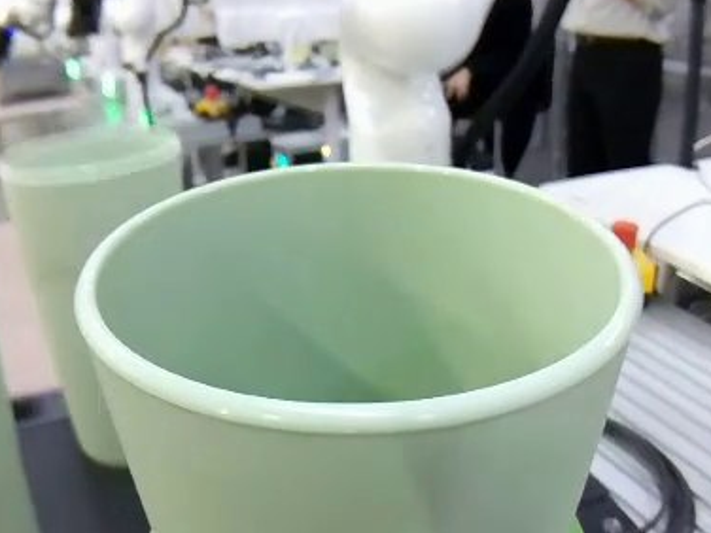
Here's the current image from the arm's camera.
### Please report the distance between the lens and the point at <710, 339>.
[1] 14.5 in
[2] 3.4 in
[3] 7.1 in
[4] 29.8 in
[4]

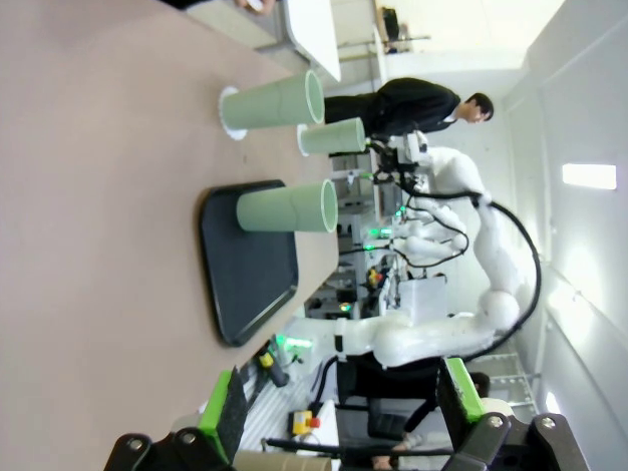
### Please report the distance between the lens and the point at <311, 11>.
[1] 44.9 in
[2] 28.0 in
[1]

